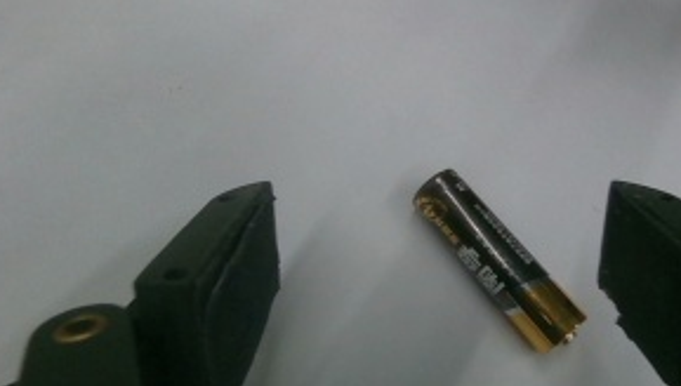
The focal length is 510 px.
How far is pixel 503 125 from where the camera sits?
160 millimetres

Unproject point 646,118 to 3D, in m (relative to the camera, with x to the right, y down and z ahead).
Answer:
(0.109, -0.026, 0.171)

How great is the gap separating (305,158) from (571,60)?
4.34 inches

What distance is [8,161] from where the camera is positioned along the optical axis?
0.130 m

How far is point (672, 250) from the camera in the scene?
0.072 metres

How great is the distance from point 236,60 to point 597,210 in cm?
11.9

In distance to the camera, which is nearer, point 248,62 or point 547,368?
point 547,368

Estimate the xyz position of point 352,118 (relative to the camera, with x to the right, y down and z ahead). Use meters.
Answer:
(0.004, -0.022, 0.153)

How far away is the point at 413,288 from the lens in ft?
0.418

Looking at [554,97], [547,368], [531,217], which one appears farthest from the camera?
[554,97]

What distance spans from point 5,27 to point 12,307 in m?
0.084

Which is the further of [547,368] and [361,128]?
[361,128]

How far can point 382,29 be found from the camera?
0.575 ft

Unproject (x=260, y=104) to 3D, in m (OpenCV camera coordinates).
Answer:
(-0.023, -0.026, 0.150)

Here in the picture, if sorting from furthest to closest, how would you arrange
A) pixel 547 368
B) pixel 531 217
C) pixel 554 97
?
pixel 554 97 > pixel 531 217 > pixel 547 368

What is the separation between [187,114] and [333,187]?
0.149 feet

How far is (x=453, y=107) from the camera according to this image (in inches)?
6.34

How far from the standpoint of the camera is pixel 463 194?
12.8cm

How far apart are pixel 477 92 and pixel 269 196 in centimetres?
9.9

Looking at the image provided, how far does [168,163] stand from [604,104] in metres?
0.144

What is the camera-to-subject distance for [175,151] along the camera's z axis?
0.455 feet

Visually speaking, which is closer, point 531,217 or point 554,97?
point 531,217

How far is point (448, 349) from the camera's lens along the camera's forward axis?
0.120 metres
